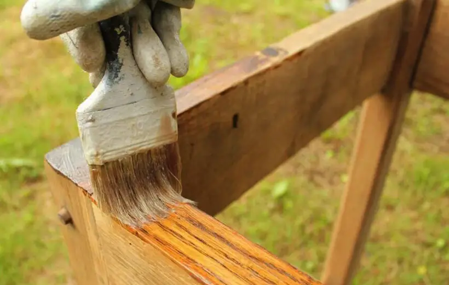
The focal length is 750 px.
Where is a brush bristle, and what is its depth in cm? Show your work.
Location: (139, 185)
Edges: (97, 199), (180, 172)
Size in the image = √((180 − 97)² + (199 − 172)²) = 87 px
Real size ≈ 4.9 cm
Distance = focal length × real size ÷ size in the image = 750 × 4.9 ÷ 87 = 42.2 cm
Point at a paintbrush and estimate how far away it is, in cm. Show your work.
Location: (130, 134)
Edges: (115, 16), (140, 224)
Size in the image = √((140 − 115)² + (224 − 16)²) = 209 px
Real size ≈ 11.3 cm
Distance = focal length × real size ÷ size in the image = 750 × 11.3 ÷ 209 = 40.6 cm
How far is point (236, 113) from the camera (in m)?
0.539
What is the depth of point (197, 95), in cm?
50.9
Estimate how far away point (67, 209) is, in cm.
49.3
